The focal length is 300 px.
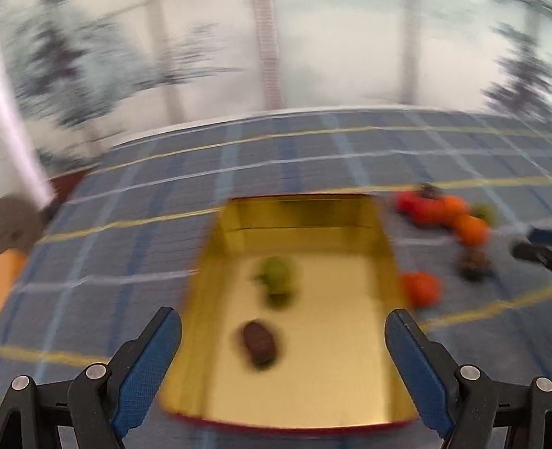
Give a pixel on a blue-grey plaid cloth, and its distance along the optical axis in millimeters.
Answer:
(127, 222), 404 millimeters

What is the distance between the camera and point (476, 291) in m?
0.247

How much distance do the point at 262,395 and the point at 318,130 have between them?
496 mm

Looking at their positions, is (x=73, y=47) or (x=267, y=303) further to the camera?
(x=73, y=47)

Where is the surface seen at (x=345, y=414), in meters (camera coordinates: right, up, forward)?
(0.053, -0.145, 0.187)

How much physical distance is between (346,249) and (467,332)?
158 mm

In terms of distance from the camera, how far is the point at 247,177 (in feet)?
1.497

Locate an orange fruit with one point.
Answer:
(422, 287)

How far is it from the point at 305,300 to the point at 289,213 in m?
0.104

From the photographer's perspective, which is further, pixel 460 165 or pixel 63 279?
pixel 460 165

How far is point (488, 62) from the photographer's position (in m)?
0.736

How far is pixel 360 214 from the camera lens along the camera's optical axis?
325 mm

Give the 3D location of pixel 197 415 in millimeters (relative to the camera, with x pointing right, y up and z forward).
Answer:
(-64, -154, 196)

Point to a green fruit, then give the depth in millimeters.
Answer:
(277, 277), 265 millimeters

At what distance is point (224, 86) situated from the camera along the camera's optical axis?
1021 millimetres

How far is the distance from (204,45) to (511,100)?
119.3 centimetres

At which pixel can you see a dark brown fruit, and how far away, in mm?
(258, 338), 222 mm

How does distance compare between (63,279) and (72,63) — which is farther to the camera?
(72,63)

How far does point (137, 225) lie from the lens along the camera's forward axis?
39.2cm

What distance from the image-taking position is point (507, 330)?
205 millimetres

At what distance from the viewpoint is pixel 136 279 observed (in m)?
0.315
